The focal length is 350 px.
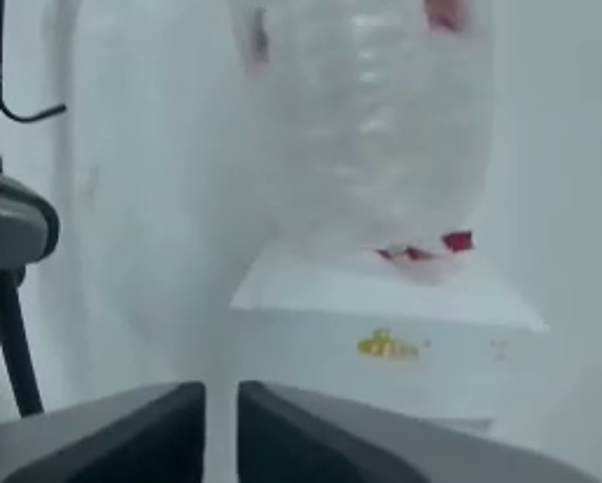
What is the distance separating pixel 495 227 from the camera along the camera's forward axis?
0.546 m

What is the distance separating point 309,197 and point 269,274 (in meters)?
0.094

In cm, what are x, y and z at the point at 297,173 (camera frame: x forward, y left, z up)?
(35.9, 0.2, 6.9)

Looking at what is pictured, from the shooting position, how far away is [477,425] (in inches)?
12.99

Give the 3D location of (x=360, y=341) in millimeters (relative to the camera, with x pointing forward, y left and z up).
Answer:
(317, -54, -89)

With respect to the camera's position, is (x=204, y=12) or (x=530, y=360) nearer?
(x=530, y=360)

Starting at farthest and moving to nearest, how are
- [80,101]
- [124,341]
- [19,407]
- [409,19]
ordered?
[124,341] > [80,101] > [19,407] > [409,19]

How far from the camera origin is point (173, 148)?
585 millimetres

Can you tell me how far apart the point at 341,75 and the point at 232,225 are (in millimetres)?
361

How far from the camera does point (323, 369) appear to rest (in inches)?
12.88

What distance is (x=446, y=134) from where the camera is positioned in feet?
1.002

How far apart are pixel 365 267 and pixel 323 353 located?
0.105 m

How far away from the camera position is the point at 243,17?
0.340m

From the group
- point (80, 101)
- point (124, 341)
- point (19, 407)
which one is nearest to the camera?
point (19, 407)

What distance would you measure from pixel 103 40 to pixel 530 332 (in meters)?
0.783

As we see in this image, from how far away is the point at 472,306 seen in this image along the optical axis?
329 mm

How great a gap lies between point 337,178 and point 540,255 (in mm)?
426

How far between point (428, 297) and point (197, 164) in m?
0.431

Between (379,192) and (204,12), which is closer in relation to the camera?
(379,192)

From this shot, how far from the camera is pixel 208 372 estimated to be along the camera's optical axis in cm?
68.3

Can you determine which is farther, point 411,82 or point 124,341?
point 124,341

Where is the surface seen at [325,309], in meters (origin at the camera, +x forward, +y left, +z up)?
(0.316, -0.022, -0.059)

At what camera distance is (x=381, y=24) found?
27.9 cm
